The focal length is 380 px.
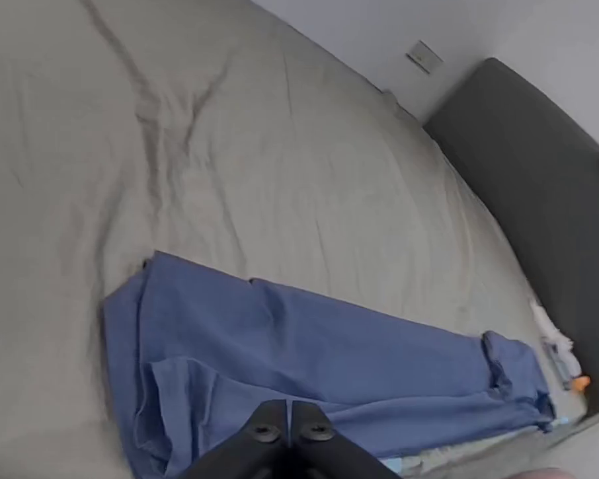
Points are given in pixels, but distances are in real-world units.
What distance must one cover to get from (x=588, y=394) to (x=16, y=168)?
133.9 cm

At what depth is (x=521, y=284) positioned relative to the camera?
1041 millimetres

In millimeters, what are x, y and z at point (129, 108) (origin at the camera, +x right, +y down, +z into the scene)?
(-191, -148, 380)

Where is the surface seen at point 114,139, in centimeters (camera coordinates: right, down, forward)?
(-18.3, -9.9, 33.5)

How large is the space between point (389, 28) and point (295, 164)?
1.229 metres

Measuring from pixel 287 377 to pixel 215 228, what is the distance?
15.3 cm

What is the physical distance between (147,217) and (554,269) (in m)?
1.231

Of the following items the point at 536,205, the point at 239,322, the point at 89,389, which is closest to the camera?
the point at 89,389

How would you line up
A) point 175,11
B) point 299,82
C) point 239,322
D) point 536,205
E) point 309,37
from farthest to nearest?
point 309,37
point 536,205
point 299,82
point 175,11
point 239,322

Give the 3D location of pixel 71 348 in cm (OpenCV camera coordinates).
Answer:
(-14.1, 6.8, 19.9)

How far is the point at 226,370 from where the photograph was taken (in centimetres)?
25.1

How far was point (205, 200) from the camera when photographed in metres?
0.366

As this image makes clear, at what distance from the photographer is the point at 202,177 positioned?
38.6cm

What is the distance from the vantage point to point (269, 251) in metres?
0.378

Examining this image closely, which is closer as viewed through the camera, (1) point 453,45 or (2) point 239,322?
(2) point 239,322

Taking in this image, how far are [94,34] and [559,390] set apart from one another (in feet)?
3.916

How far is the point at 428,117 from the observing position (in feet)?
5.864

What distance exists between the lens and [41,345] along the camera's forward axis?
187mm

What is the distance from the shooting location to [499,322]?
2.276 ft

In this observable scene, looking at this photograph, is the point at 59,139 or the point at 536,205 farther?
the point at 536,205

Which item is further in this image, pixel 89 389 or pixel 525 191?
pixel 525 191

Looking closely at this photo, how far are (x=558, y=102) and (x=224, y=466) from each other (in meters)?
1.698

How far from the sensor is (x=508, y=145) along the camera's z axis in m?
1.327
